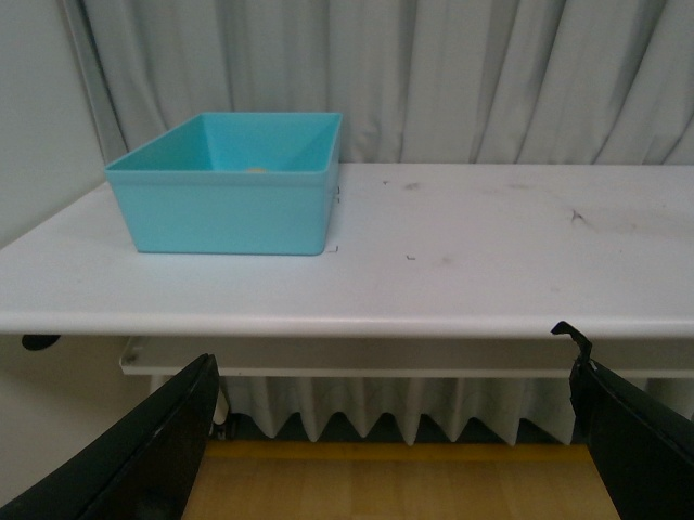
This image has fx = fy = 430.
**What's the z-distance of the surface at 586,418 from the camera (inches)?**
That's 3.7 inches.

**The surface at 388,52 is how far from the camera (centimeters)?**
64.9 centimeters from the camera.

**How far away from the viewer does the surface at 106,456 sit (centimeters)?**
Estimated at 6.7 centimeters.

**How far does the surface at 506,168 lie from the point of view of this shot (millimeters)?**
That's 758 millimeters.

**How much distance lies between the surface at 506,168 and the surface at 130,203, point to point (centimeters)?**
About 60.1 centimeters apart.

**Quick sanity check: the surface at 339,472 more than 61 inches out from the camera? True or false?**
false

